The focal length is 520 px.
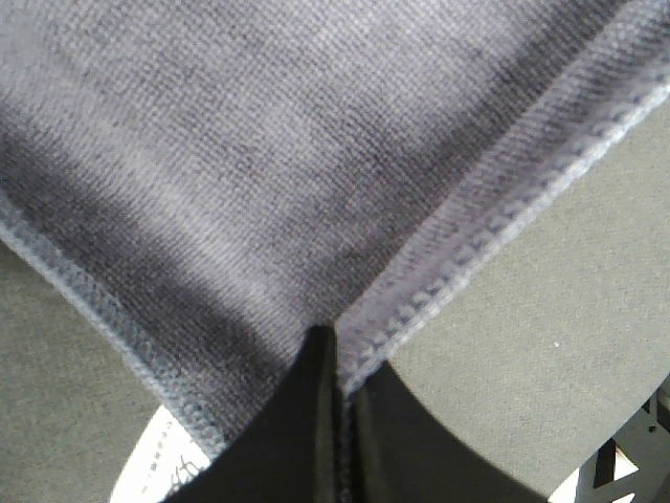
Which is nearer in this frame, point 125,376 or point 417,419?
point 417,419

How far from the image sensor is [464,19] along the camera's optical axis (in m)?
0.121

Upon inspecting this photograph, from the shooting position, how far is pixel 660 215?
0.176m

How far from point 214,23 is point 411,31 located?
0.045 m

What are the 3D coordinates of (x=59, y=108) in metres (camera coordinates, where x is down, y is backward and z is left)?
(-0.026, -0.114, 0.060)

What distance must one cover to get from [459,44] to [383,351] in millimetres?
73

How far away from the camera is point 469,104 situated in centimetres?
12.4

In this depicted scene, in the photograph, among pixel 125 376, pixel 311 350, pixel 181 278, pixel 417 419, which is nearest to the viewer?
pixel 417 419

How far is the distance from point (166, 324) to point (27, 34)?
0.226 feet

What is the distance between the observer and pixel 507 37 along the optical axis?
0.123m

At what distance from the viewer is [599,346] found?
0.202 meters

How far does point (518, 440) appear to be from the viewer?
221 mm

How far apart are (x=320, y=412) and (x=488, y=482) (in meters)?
0.029

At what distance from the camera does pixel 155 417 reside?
0.169 m

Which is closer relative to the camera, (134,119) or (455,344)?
(134,119)

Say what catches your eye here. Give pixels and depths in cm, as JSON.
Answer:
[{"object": "stitched hem", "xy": [492, 240], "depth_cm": 10.5}]

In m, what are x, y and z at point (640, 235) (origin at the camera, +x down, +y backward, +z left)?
(0.002, -0.179, -0.105)

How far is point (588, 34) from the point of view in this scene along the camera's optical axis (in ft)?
0.394
